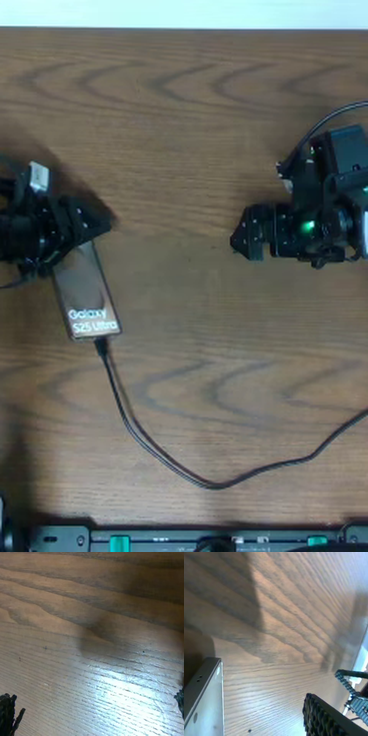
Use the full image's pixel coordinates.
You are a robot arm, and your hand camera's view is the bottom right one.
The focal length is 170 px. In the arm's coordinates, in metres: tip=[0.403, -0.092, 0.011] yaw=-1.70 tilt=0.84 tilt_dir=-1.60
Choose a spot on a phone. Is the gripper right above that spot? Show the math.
Phone: at (205, 700)
Going straight down, the gripper lands at: (222, 683)
Error right in the picture: about -0.026 m
Error up in the picture: about 0.016 m (measured in the arm's xy plane; from this camera angle, the point appears below the landing spot)
Picture right, in the arm's axes = (cos(yaw), sin(yaw)) = (cos(-1.70), sin(-1.70)) = (-0.129, -0.992)
Picture up, in the arm's axes = (-sin(yaw), cos(yaw)) = (0.992, -0.129)
Move = error right * picture right + error up * picture up = -0.026 * (-0.129, -0.992) + 0.016 * (0.992, -0.129) = (0.019, 0.024) m
Goal = tip + move = (0.403, -0.092) + (0.019, 0.024) = (0.422, -0.068) m
Distance to move = sqrt(0.019^2 + 0.024^2) = 0.031 m
Lined up (within 0.02 m)? 0.031 >= 0.02, so no
